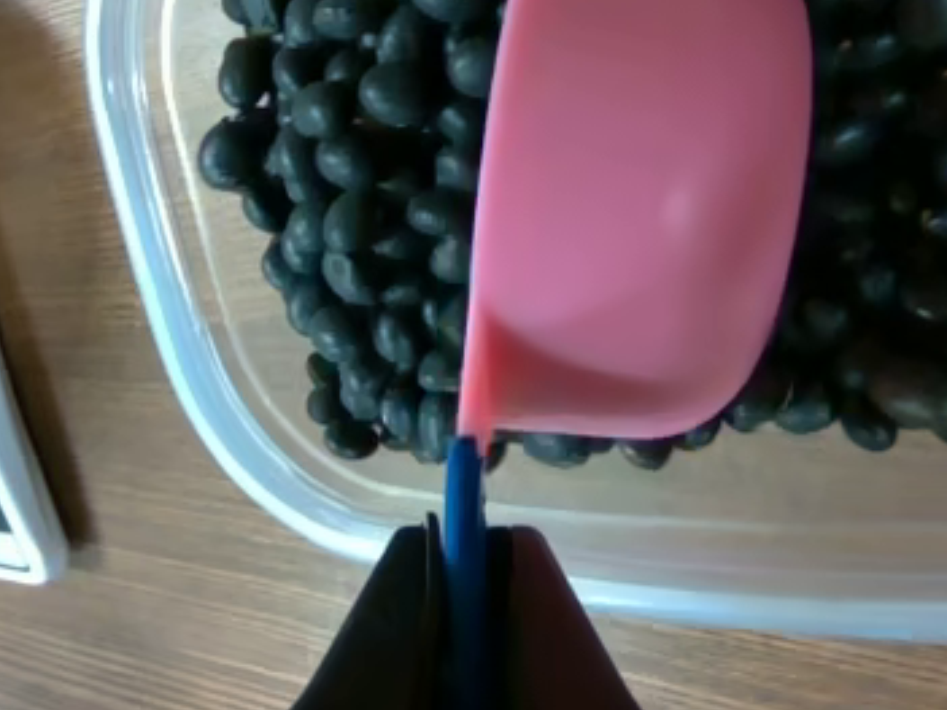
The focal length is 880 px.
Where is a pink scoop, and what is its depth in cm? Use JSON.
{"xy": [651, 85], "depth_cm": 9.0}
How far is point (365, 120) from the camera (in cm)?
12.5
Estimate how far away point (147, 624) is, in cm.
31.0
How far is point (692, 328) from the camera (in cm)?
9.4
